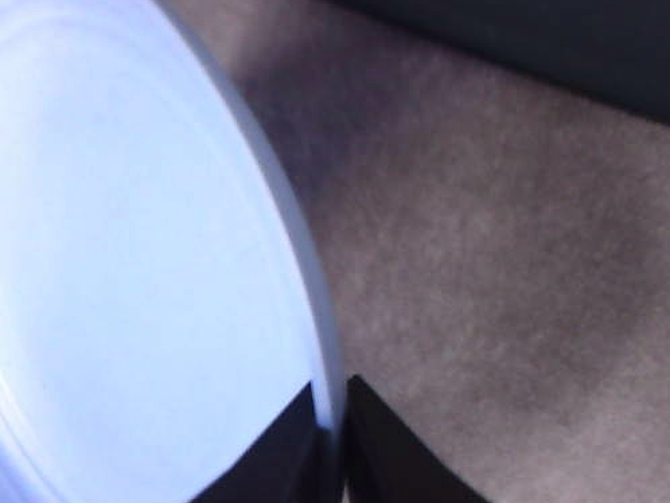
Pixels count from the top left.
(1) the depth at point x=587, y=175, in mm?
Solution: 220 mm.
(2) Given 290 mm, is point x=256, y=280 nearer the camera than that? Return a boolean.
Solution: True
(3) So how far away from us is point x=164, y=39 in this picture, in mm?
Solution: 91 mm.
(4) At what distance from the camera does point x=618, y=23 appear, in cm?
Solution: 21.7 cm.
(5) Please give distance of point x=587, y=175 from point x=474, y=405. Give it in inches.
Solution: 3.7 in.
